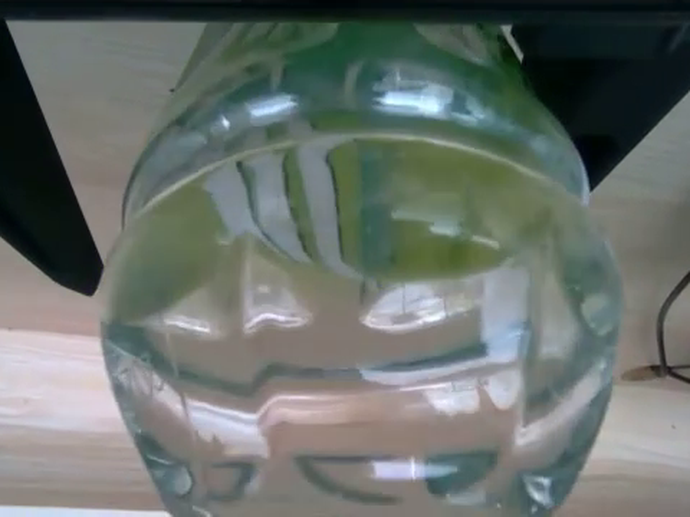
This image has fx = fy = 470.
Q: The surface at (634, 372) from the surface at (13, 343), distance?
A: 65.4 centimeters
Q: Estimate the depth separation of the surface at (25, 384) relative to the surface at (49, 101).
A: 17.2 centimeters
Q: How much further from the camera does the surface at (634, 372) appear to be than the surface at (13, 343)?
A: 13.8 centimeters
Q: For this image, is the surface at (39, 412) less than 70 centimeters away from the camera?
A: Yes
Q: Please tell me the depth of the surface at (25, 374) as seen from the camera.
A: 40.5 centimeters
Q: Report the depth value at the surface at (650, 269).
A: 37.4 centimeters
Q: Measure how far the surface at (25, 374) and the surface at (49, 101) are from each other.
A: 29.1 centimeters
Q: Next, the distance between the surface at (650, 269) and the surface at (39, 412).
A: 51.5 centimeters
